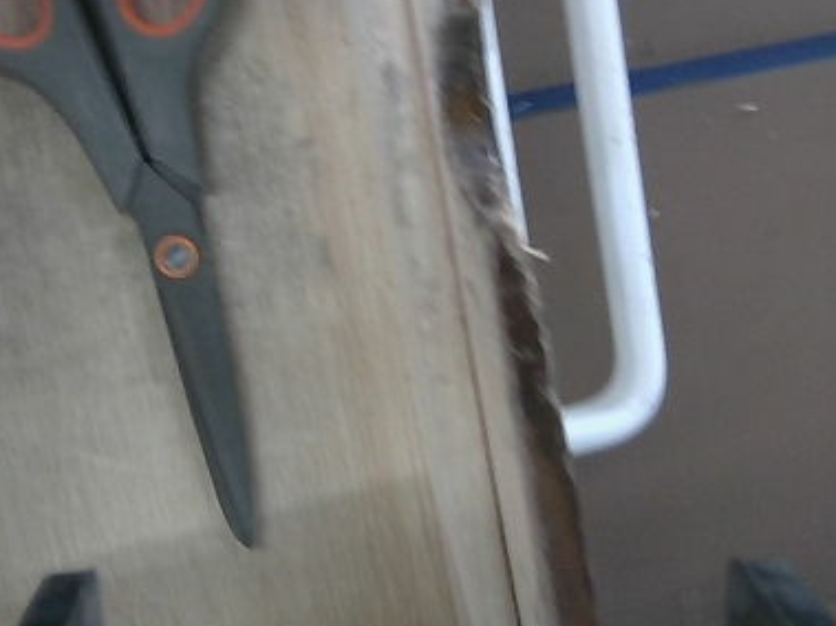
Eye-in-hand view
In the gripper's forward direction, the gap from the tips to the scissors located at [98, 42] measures 95 millimeters.
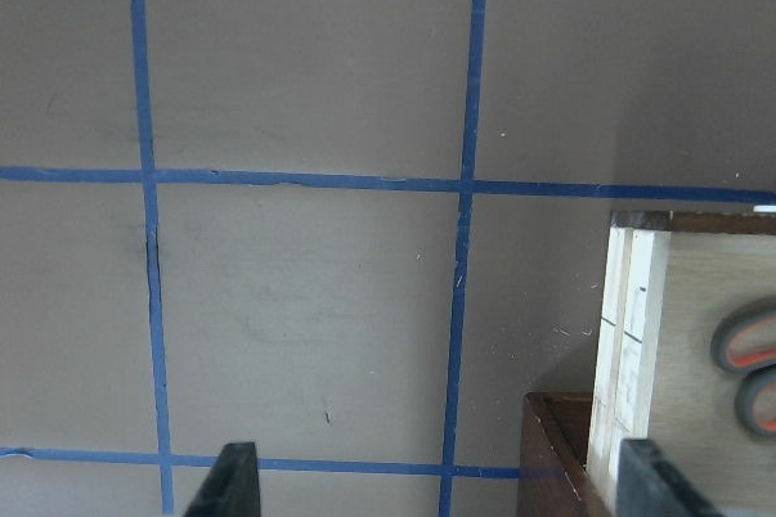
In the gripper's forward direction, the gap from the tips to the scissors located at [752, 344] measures 187 millimeters.
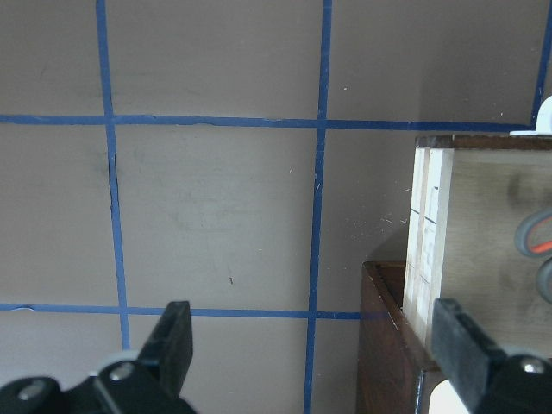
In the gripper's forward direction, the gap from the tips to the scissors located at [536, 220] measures 191 millimeters.
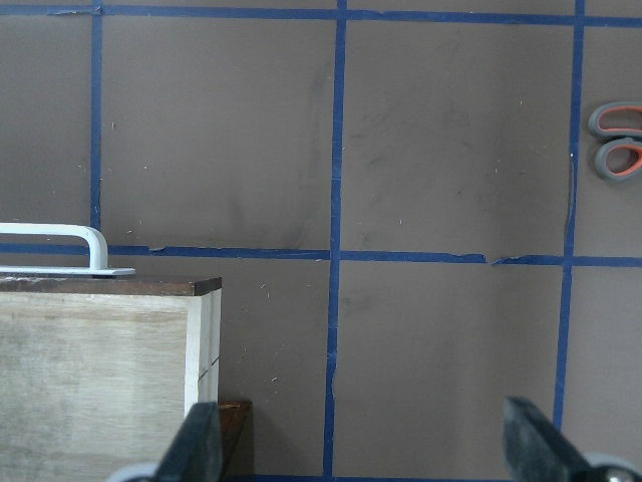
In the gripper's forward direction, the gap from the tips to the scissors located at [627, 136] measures 318 millimeters.
